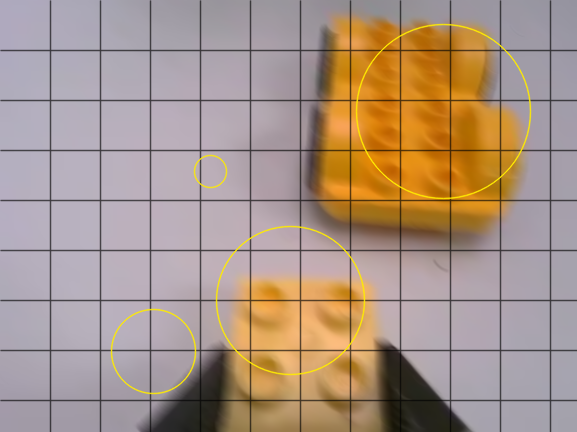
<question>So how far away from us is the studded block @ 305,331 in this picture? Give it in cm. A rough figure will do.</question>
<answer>9 centimetres.</answer>
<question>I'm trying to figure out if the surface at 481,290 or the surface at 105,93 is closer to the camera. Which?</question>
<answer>The surface at 481,290.</answer>
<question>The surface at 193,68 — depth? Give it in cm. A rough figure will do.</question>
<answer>18 centimetres.</answer>
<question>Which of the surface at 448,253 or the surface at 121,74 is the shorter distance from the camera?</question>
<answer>The surface at 448,253.</answer>
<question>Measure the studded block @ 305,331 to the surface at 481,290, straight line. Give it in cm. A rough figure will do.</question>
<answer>6 centimetres.</answer>
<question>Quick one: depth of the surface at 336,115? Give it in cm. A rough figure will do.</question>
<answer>11 centimetres.</answer>
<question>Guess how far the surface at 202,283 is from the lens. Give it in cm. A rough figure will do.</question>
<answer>12 centimetres.</answer>
